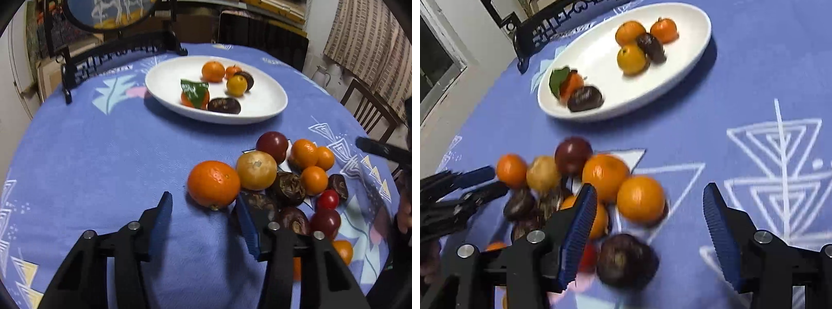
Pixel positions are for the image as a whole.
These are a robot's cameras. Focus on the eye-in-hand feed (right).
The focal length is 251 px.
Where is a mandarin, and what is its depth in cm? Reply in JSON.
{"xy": [641, 198], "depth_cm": 17.1}
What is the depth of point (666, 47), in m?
0.336
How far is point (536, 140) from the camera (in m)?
0.317
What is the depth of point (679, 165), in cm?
21.2
